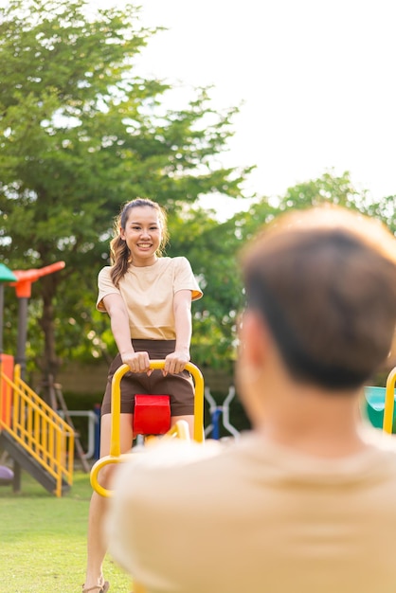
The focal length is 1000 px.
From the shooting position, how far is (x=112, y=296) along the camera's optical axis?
3.79 m

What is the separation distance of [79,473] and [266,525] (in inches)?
487

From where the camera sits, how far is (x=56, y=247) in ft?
49.5

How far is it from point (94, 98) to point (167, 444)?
573 inches

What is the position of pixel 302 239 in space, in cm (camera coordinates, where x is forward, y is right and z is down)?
(115, 12, -7)

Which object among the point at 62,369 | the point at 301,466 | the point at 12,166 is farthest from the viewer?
the point at 62,369

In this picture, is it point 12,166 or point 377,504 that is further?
point 12,166

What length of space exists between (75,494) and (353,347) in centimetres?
916

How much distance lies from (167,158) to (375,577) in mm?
13822

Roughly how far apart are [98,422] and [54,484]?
5.39 meters

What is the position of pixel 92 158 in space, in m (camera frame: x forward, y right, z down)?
(14.55, -1.53, -2.00)

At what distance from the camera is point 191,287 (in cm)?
388

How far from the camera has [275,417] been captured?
3.80ft

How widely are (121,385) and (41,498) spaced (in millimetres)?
6041

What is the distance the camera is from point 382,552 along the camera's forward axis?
1184 mm

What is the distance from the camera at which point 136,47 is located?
16062 millimetres

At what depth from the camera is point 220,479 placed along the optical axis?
3.77ft

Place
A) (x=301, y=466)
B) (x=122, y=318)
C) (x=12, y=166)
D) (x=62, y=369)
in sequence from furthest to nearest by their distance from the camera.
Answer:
(x=62, y=369) > (x=12, y=166) > (x=122, y=318) > (x=301, y=466)

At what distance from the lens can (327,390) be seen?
3.72 feet

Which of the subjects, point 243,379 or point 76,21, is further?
point 76,21

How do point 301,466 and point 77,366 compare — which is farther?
point 77,366

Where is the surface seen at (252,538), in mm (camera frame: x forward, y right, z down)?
(1141, 62, 275)

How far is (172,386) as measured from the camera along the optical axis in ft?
12.6
